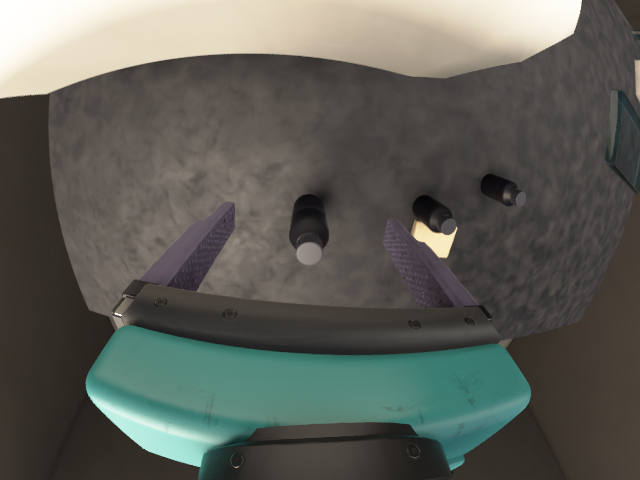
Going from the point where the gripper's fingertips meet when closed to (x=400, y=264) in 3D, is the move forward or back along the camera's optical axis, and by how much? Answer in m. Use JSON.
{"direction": "back", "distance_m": 0.034}

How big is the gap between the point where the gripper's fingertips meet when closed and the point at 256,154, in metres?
0.175

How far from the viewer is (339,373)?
5.5 cm

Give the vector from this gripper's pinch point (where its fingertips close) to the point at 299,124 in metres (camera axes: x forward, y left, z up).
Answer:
(0.102, 0.020, 0.140)

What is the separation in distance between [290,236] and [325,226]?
1.53 inches

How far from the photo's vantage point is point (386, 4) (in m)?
0.067

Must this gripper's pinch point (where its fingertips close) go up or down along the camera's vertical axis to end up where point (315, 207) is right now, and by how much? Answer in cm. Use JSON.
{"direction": "up", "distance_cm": 2.4}

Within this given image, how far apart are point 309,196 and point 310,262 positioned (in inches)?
5.00

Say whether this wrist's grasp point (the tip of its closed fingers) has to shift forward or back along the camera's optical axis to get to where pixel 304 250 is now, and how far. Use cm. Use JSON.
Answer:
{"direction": "forward", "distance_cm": 2.5}

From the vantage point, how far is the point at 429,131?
318mm

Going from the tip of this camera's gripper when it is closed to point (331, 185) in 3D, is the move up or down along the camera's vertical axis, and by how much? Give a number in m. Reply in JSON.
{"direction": "up", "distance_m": 0.063}

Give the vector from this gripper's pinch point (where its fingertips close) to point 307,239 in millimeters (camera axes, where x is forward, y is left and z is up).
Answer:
(27, 4, -14)

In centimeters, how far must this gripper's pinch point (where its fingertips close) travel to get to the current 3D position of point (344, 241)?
18.6

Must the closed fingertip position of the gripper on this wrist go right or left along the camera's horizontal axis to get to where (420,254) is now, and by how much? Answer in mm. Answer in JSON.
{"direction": "right", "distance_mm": 71}

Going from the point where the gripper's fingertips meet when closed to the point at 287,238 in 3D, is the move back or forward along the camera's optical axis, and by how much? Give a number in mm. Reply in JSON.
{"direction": "forward", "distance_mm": 172}

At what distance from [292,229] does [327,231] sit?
1.47 inches

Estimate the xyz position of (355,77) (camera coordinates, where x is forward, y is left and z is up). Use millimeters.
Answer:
(284, -47, 217)

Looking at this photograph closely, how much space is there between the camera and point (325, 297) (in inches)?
17.01

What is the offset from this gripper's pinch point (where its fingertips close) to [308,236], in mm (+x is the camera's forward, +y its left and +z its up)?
(32, 4, -11)

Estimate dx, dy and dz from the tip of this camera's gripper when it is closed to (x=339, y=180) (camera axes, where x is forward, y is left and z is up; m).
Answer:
(0.138, -0.035, 0.070)
